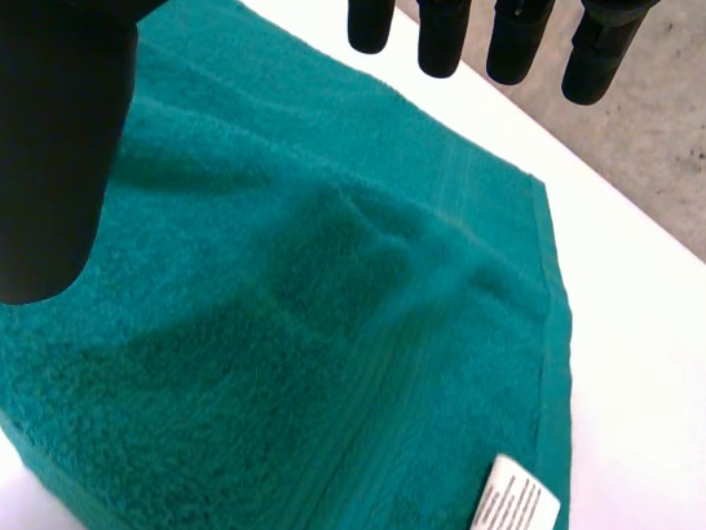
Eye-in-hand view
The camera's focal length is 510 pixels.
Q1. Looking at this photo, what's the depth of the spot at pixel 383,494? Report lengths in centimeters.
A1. 15.8

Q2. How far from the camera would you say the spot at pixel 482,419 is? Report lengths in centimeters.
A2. 20.2

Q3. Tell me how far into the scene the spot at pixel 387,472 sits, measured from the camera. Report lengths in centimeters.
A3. 16.4

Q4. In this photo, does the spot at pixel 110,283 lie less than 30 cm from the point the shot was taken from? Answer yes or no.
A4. yes

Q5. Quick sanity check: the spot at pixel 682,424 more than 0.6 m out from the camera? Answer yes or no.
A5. no

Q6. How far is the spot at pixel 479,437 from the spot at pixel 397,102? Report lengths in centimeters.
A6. 27.8

